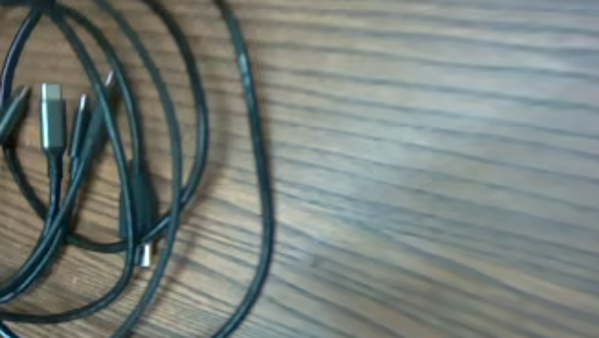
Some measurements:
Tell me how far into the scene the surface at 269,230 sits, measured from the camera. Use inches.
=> ~10.0 in.
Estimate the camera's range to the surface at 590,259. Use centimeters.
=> ~22.9 cm.
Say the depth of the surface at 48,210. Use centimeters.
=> ~27.1 cm.
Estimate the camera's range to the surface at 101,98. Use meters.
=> ~0.263 m.
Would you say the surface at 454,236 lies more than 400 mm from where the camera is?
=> No.
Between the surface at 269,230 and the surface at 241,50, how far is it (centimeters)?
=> ~7.8 cm.
